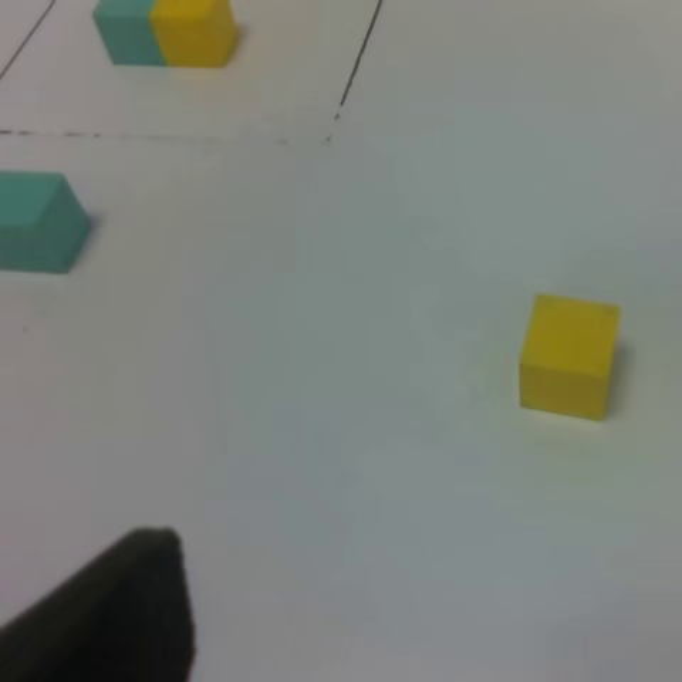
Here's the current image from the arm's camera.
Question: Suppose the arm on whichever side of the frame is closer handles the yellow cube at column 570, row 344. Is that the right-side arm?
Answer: yes

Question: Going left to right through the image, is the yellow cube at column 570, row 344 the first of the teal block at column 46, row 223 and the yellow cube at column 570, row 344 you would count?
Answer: no

